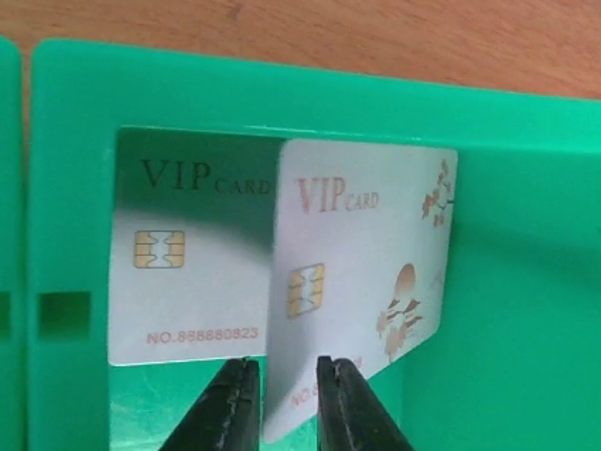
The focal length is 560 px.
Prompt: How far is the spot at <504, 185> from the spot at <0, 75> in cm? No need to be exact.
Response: 12

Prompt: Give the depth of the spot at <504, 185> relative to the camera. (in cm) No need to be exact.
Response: 14

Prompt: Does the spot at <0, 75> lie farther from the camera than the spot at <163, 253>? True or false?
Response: False

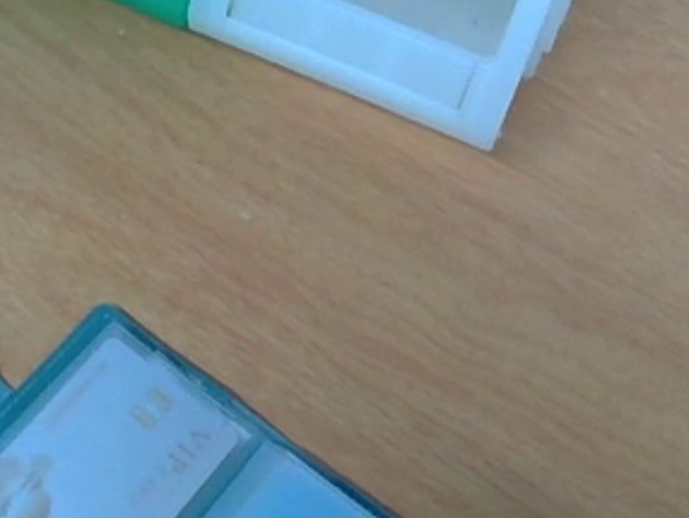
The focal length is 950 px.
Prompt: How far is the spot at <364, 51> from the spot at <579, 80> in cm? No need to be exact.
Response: 10

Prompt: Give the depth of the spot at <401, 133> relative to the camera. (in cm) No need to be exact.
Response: 36

